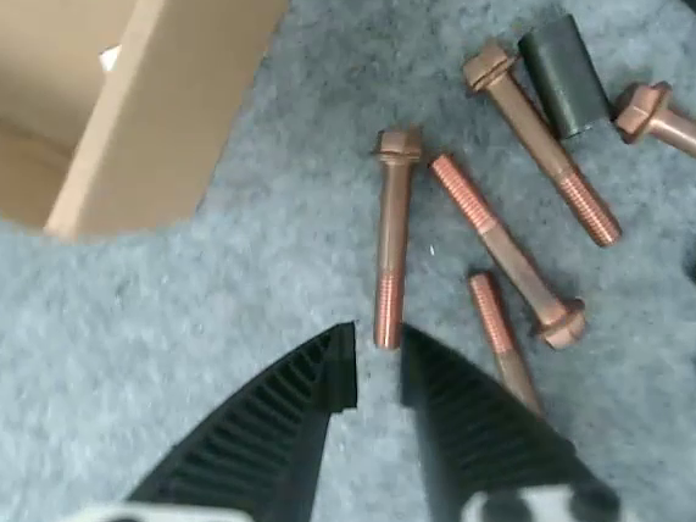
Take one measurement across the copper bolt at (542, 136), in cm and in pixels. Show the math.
Real span ≈ 7.4 cm
Edges: (477, 55), (621, 233)
Span in the image = sqrt((621 - 477)^2 + (233 - 55)^2) = 229 px
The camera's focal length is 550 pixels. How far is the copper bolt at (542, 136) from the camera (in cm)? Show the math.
Distance from the camera = focal length * real span / span in the image = 550 * 7.4 / 229 = 17.8 cm
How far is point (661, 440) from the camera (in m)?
0.19
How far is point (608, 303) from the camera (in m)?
0.19
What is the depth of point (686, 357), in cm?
18.8
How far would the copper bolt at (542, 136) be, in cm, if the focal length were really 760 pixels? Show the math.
Distance from the camera = focal length * real span / span in the image = 760 * 7.4 / 229 = 24.6 cm
